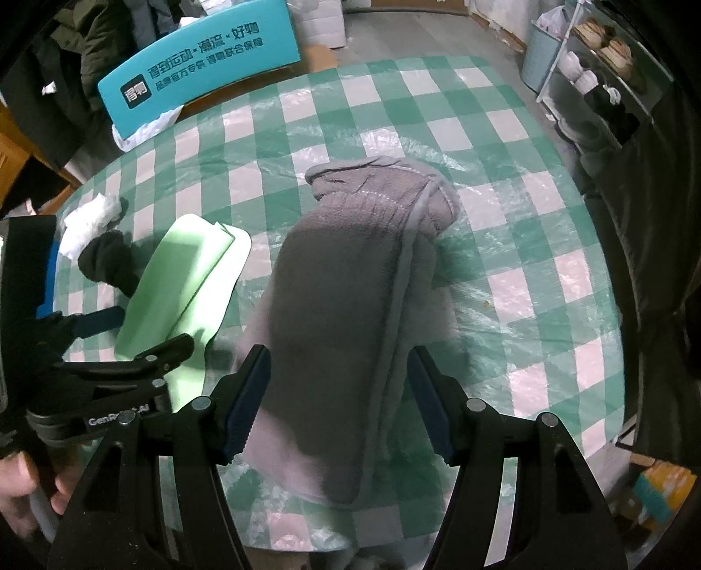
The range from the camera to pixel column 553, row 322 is 148 mm.
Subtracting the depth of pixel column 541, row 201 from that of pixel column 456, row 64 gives 31 mm.
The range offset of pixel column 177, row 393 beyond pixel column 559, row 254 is 23 mm.
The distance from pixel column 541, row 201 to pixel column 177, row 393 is 329 mm.
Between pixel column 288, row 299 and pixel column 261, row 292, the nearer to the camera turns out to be pixel column 288, row 299.
